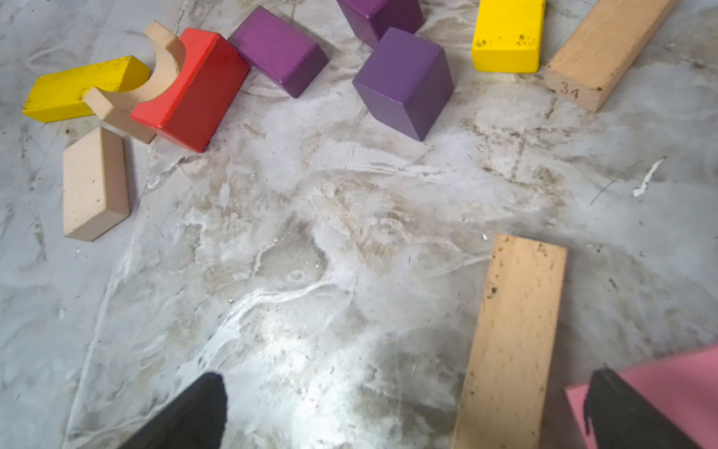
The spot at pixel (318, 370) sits 15.9 centimeters from the camera.
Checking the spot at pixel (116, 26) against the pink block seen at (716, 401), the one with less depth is the pink block seen at (716, 401).
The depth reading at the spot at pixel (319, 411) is 15.5 centimeters.
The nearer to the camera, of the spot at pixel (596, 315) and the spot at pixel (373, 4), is the spot at pixel (596, 315).
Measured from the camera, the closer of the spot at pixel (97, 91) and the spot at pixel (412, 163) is the spot at pixel (412, 163).
